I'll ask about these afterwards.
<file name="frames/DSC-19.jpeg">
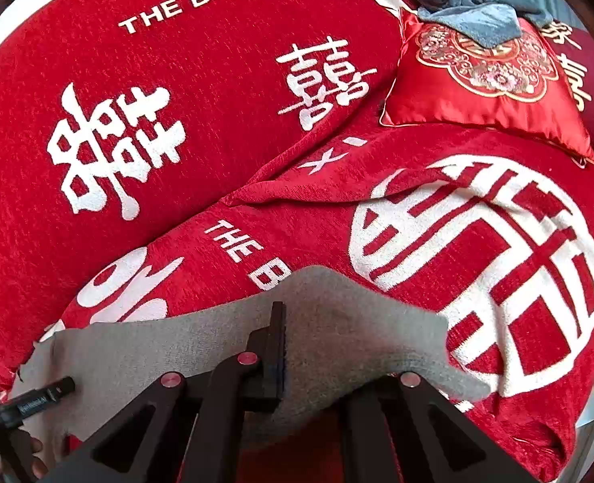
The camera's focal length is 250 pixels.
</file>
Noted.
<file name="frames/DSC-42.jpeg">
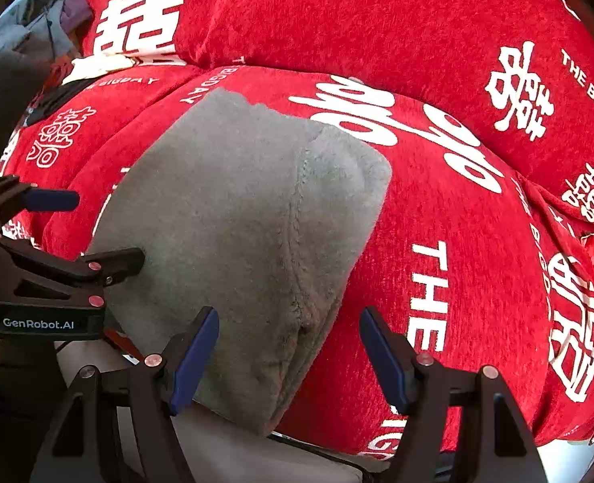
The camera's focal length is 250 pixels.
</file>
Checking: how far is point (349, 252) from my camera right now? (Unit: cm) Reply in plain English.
Its depth is about 15.4 centimeters.
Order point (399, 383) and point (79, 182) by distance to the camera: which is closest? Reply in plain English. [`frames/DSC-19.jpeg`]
Point (399, 383) is nearer.
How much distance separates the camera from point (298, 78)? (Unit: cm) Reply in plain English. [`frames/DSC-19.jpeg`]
Looks like 29.4 centimeters.
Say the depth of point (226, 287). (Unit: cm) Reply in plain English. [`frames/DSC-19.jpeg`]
20.8 centimeters from the camera.
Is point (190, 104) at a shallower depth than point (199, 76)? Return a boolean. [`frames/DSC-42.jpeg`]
true
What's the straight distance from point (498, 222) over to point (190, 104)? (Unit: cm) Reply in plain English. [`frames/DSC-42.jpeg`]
About 47.6 centimeters, straight-line.
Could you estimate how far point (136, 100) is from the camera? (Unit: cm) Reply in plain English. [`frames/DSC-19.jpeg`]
The camera is 21.2 centimeters from point (136, 100).
